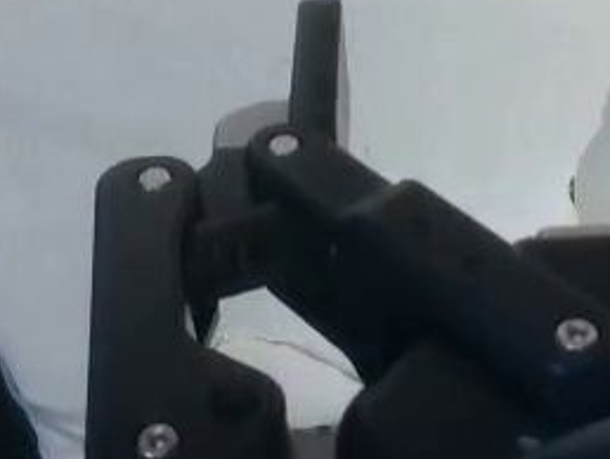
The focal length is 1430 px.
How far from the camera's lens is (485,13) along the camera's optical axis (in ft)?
2.17

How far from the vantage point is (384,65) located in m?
0.69

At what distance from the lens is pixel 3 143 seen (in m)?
0.75

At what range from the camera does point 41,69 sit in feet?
2.34

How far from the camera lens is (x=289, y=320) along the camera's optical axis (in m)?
0.83

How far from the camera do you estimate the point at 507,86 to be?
0.69 meters

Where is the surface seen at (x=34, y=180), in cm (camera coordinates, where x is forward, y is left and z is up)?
(77.2, 14.2, 2.6)

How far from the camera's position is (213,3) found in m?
0.67

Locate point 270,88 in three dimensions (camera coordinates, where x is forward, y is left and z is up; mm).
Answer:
(709, 17, 69)

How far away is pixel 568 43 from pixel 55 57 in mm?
247

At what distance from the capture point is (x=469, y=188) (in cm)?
74.6

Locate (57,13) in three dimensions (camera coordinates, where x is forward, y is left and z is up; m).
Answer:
(0.686, 0.115, 0.101)

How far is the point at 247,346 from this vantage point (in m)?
0.85
